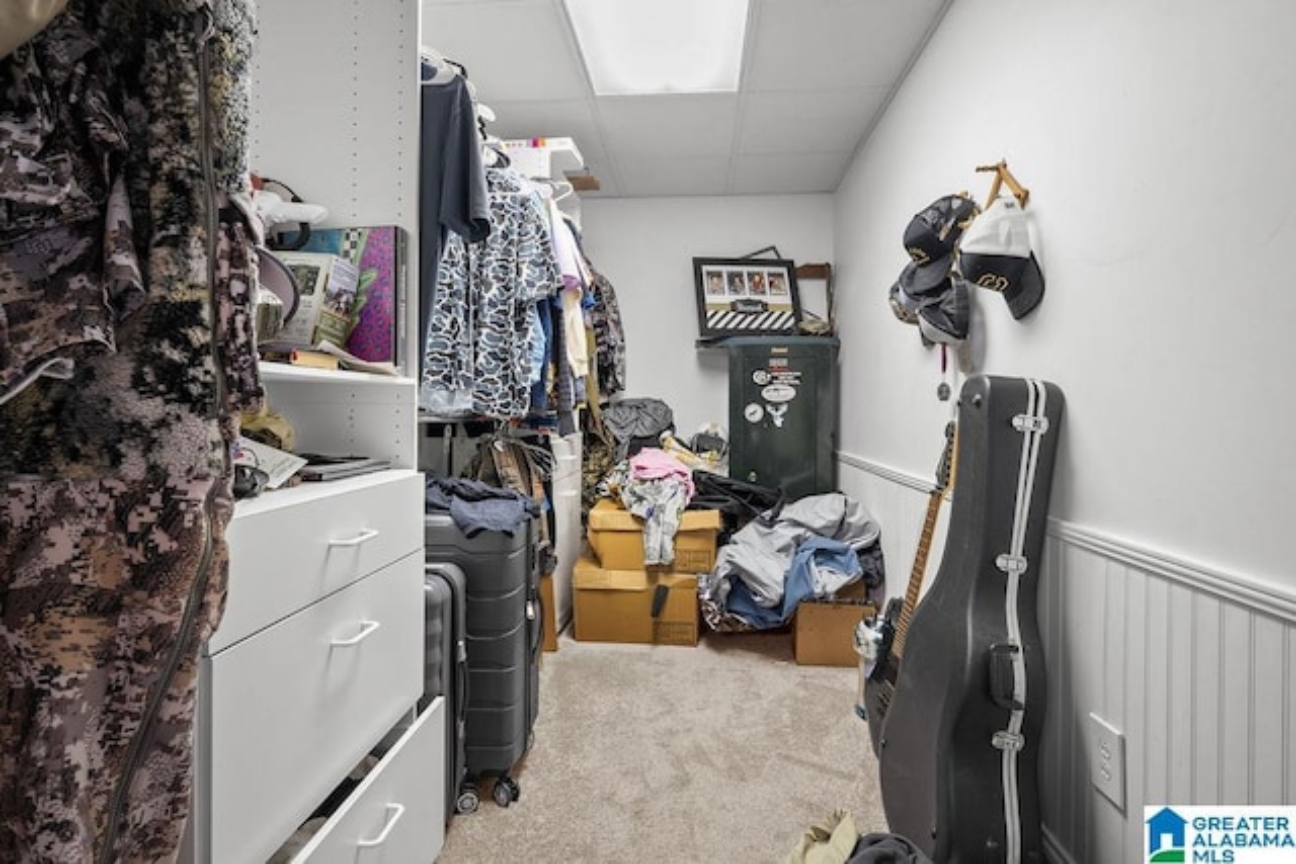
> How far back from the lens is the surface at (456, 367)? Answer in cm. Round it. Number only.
202
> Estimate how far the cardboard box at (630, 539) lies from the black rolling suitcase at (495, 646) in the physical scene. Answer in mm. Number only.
989
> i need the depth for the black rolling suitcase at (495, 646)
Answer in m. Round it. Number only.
1.88
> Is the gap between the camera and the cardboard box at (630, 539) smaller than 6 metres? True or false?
True
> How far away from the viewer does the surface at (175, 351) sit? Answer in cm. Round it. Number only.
93
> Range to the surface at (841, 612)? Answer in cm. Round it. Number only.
260
